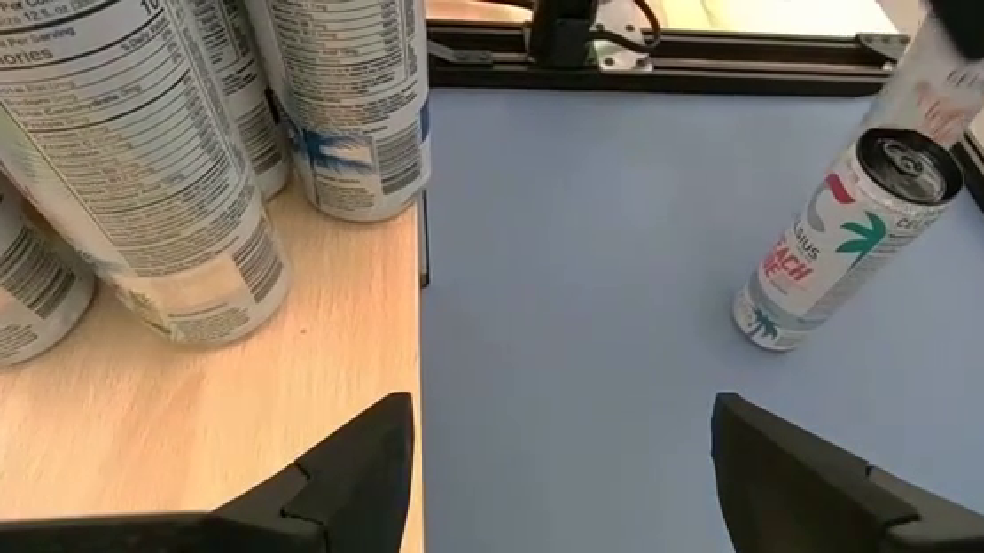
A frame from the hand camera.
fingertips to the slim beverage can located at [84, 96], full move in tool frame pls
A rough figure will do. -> The gripper should go 10 centimetres left, 6 centimetres up and 3 centimetres forward.
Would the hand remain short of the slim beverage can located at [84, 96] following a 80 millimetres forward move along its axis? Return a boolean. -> false
